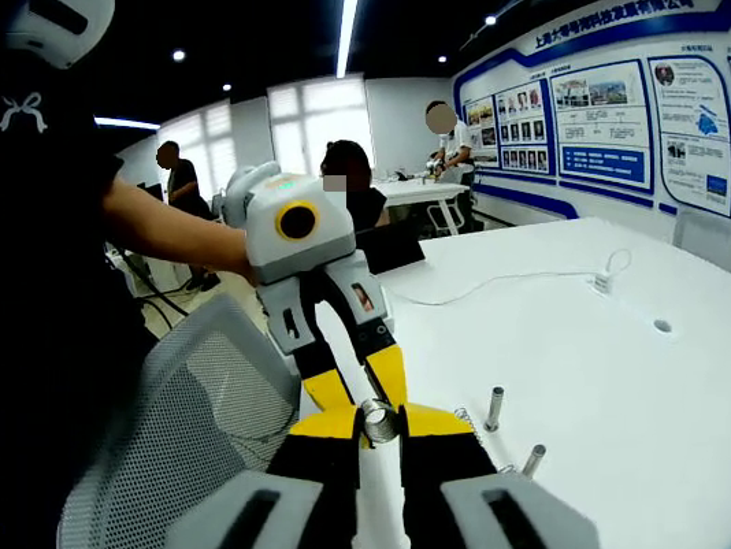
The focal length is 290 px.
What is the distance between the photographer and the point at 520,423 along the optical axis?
9.82 inches

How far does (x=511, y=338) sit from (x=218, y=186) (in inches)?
193.89

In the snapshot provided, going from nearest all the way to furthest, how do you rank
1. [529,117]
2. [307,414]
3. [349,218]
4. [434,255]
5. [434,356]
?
[349,218] < [307,414] < [434,356] < [434,255] < [529,117]

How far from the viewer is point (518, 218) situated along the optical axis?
334.1 cm

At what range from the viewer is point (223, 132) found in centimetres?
393.8

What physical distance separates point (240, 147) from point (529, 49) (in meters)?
4.328

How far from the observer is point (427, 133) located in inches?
167.97

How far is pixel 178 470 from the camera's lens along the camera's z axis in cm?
17.1

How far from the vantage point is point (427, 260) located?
2.444 feet

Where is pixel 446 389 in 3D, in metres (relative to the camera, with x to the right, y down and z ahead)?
(0.099, 0.143, 0.326)

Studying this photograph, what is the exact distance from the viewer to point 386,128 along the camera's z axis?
4202 millimetres

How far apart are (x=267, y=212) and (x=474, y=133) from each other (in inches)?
181.56

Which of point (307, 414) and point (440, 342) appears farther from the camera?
point (440, 342)

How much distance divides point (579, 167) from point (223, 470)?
3029mm

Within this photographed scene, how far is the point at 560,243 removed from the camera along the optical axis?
72.8 centimetres

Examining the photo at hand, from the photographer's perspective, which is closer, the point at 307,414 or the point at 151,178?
the point at 307,414

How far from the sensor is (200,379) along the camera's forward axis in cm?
25.9

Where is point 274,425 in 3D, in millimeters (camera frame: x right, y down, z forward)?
(-116, 188, 313)

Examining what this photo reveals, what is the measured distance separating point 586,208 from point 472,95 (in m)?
2.591

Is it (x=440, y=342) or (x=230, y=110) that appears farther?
(x=230, y=110)

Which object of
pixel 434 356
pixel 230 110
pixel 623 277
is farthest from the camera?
pixel 230 110

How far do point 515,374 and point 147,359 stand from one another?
424 mm

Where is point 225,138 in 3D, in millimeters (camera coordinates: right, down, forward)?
(-2352, -2212, 3981)
